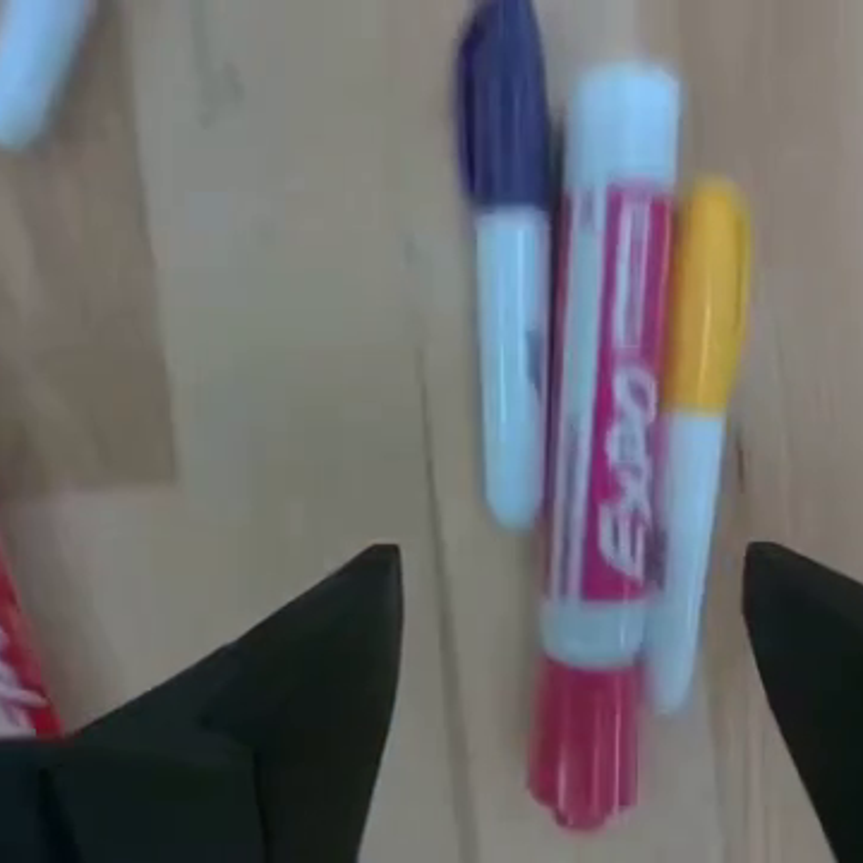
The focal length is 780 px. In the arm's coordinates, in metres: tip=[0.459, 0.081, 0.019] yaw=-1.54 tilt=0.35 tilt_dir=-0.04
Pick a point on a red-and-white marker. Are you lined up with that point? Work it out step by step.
Red-and-white marker: pixel (598, 480)
Going straight down, the gripper lands at: (565, 555)
Error right in the image ≈ 0.005 m
Error up in the image ≈ 0.012 m
Image right, in the arm's axes = (cos(yaw), sin(yaw)) = (cos(-1.54), sin(-1.54)) = (0.031, -1.000)
Image up, in the arm's axes = (-sin(yaw), cos(yaw)) = (1.000, 0.031)
Move = error right * image right + error up * image up = 0.005 * (0.031, -1.000) + 0.012 * (1.000, 0.031) = (0.012, -0.005) m
Target = tip + move = (0.459, 0.081) + (0.012, -0.005) = (0.471, 0.076) m
Distance to move = sqrt(0.012^2 + (-0.005)^2) = 0.013 m
Lined up (within 0.02 m)? 0.013 < 0.02, so yes
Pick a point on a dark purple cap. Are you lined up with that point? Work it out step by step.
Dark purple cap: pixel (504, 116)
Going straight down, the gripper lands at: (565, 555)
Error right in the image ≈ -0.009 m
Error up in the image ≈ 0.069 m
Image right, in the arm's axes = (cos(yaw), sin(yaw)) = (cos(-1.54), sin(-1.54)) = (0.031, -1.000)
Image up, in the arm's axes = (-sin(yaw), cos(yaw)) = (1.000, 0.031)
Move = error right * image right + error up * image up = -0.009 * (0.031, -1.000) + 0.069 * (1.000, 0.031) = (0.069, 0.011) m
Target = tip + move = (0.459, 0.081) + (0.069, 0.011) = (0.528, 0.092) m
Distance to move = sqrt(0.069^2 + 0.011^2) = 0.070 m
Lined up (within 0.02 m)? 0.070 >= 0.02, so no
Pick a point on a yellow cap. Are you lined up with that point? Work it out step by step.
Yellow cap: pixel (693, 411)
Going straight down, the gripper lands at: (565, 555)
Error right in the image ≈ 0.022 m
Error up in the image ≈ 0.022 m
Image right, in the arm's axes = (cos(yaw), sin(yaw)) = (cos(-1.54), sin(-1.54)) = (0.031, -1.000)
Image up, in the arm's axes = (-sin(yaw), cos(yaw)) = (1.000, 0.031)
Move = error right * image right + error up * image up = 0.022 * (0.031, -1.000) + 0.022 * (1.000, 0.031) = (0.023, -0.021) m
Target = tip + move = (0.459, 0.081) + (0.023, -0.021) = (0.482, 0.060) m
Distance to move = sqrt(0.023^2 + (-0.021)^2) = 0.031 m
Lined up (within 0.02 m)? 0.031 >= 0.02, so no
